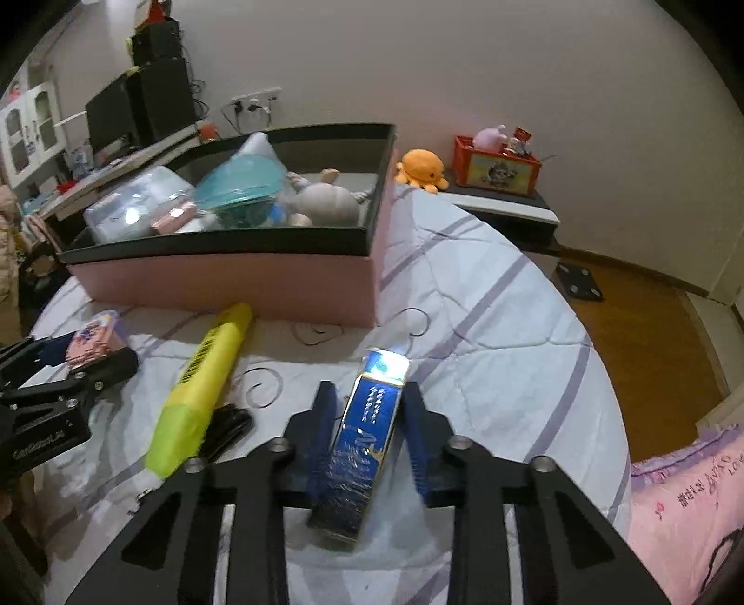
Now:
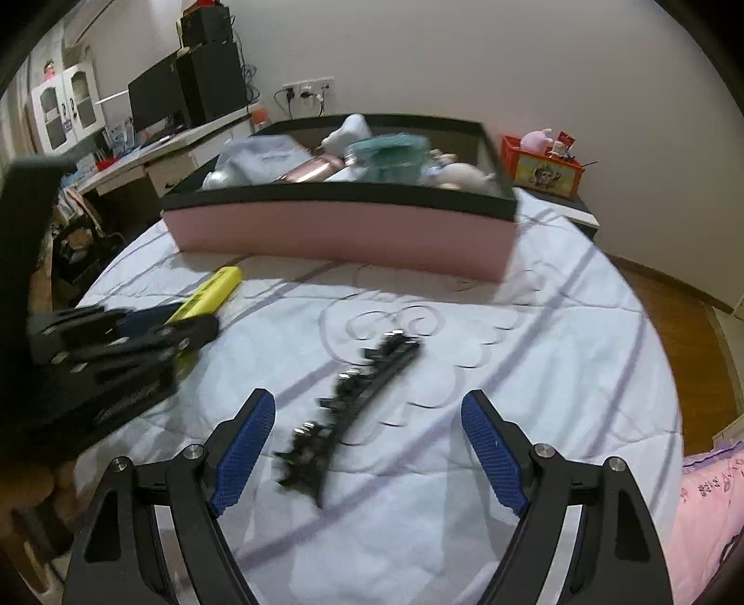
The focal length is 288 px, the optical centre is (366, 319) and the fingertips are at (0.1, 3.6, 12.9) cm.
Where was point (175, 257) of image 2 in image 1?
[86, 307]
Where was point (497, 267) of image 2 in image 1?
[361, 310]
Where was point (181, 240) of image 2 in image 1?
[90, 291]
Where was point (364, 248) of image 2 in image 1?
[222, 298]
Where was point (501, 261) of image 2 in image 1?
[365, 303]
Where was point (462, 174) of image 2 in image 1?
[317, 200]
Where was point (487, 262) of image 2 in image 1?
[346, 306]
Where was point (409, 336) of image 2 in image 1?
[241, 409]
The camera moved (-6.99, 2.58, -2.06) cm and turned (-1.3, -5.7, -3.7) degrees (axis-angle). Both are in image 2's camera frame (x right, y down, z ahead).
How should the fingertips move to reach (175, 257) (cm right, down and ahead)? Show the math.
In image 1: (86, 307)
Lens distortion: too large to triangulate
Depth ≈ 21.8 cm
Right of the camera ≈ -17.7 cm
Down from the camera ≈ -5.7 cm
Offset = (right, down, depth) - fingertips = (-17.7, -5.7, 21.8) - (0.1, 3.6, 12.9) = (-17.8, -9.3, 8.9) cm
Between the fingers? no
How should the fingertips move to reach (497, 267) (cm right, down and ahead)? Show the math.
In image 1: (361, 310)
Lens distortion: too large to triangulate
Depth ≈ 16.2 cm
Right of the camera ≈ 8.1 cm
Down from the camera ≈ -3.2 cm
Offset = (right, down, depth) - fingertips = (8.1, -3.2, 16.2) - (0.1, 3.6, 12.9) = (8.0, -6.8, 3.3) cm
Between the fingers? no
